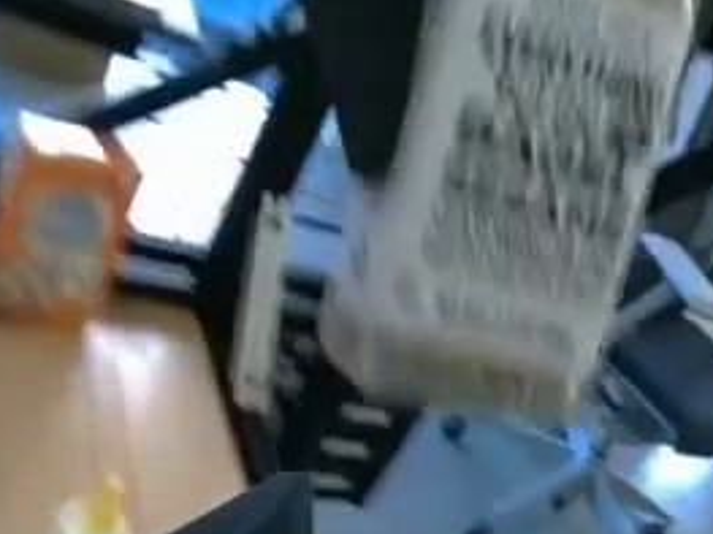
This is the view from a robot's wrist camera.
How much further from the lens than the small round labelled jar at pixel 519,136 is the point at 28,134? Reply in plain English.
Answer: by 40.5 cm
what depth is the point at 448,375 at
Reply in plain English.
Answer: Depth: 14.6 cm.
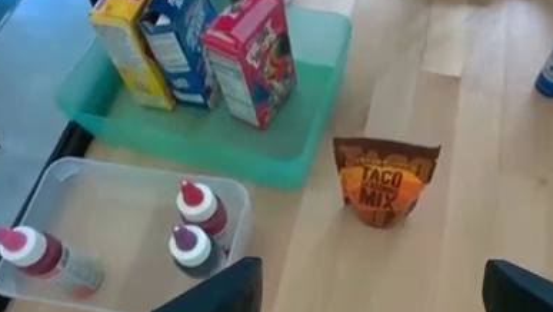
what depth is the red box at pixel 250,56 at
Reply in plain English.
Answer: Depth: 42.6 cm.
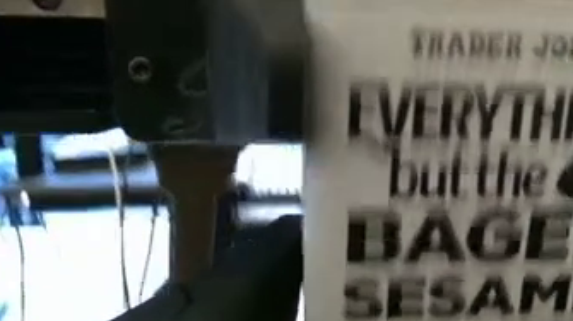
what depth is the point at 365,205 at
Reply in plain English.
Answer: Depth: 6.5 cm.
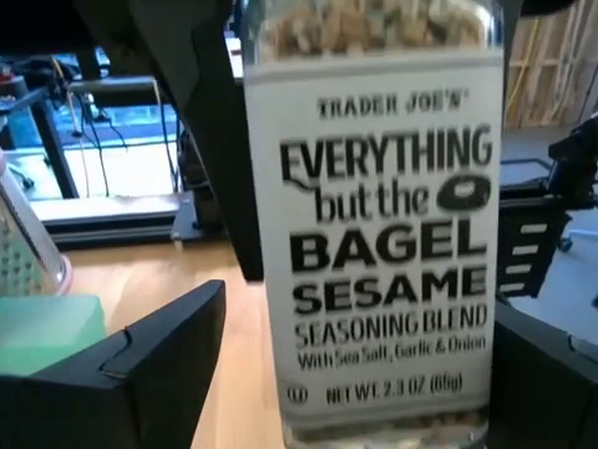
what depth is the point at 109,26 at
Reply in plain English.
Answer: Depth: 9.4 cm.
